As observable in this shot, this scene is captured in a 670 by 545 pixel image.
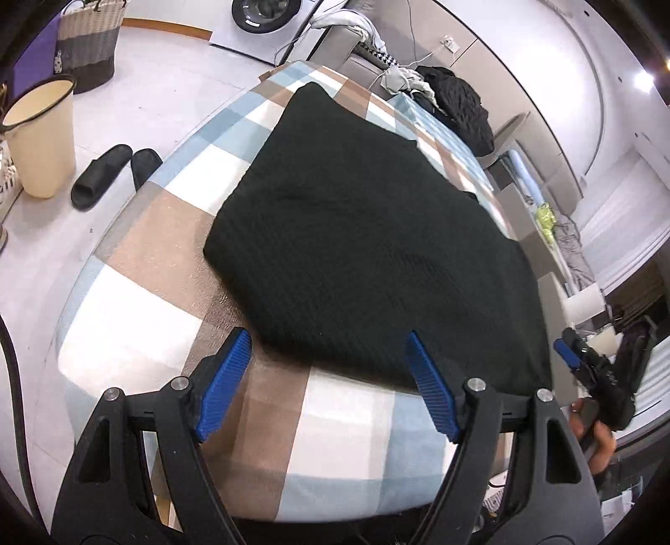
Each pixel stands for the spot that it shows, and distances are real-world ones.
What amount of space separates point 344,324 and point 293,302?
3.8 cm

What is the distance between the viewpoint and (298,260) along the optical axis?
0.172 m

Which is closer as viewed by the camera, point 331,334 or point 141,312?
point 141,312

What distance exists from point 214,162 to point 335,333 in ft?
0.560

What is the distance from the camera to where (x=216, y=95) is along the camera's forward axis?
3.724 feet

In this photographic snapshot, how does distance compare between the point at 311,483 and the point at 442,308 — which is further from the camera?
the point at 442,308

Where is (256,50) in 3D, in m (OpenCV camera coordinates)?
(-0.581, -1.753, 1.533)

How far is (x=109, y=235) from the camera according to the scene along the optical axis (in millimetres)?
122

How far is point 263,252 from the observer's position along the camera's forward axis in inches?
6.36

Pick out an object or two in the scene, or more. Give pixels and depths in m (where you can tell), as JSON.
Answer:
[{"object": "black knit garment", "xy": [369, 234], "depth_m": 0.226}, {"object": "woven basket", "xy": [85, 40]}, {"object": "cream bin", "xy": [40, 138]}, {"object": "checked tablecloth", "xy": [138, 302], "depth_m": 0.118}]

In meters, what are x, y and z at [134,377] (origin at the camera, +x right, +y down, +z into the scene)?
(-0.101, 0.060, 0.098)

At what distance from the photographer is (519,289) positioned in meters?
0.401

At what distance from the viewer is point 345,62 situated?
145.1 centimetres

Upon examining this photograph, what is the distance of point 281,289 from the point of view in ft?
0.511

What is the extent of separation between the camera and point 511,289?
37.1 cm

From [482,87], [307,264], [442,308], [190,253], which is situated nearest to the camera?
[190,253]

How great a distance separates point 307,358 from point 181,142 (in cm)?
109.7

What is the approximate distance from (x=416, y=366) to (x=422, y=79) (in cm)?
210.5
